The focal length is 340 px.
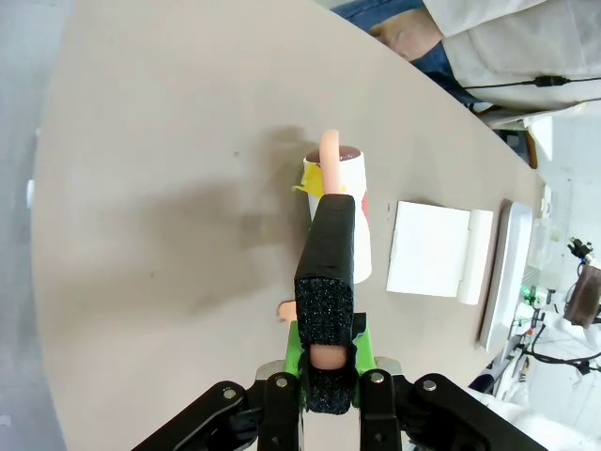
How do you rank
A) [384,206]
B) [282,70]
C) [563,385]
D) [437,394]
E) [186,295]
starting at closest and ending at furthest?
[437,394] → [186,295] → [282,70] → [384,206] → [563,385]

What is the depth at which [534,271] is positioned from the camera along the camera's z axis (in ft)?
6.919

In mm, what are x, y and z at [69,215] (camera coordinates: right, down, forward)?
(-129, -8, 159)

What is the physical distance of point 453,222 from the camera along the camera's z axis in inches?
14.02

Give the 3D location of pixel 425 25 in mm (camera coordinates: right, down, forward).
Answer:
(189, -309, 427)

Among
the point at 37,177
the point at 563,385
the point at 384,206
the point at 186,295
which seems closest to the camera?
the point at 37,177

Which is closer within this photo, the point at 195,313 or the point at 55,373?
the point at 55,373

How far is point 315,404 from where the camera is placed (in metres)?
0.115

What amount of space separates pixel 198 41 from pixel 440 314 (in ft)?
1.620

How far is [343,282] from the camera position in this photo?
10.3 cm

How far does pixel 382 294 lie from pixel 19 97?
37.3 cm

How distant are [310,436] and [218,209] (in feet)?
0.881

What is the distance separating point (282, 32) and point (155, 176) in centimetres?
14.7

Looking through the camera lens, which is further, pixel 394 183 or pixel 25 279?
pixel 394 183

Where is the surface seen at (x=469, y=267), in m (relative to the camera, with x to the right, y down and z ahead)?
(0.187, 0.041, 0.347)

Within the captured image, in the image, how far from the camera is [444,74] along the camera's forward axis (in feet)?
1.718

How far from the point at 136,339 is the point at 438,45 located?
582 millimetres

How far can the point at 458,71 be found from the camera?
1.658ft

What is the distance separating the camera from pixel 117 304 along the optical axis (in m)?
0.185

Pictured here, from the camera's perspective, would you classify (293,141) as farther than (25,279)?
Yes

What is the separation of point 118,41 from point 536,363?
3.945 metres

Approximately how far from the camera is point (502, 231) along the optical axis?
646 millimetres

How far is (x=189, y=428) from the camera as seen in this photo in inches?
2.97
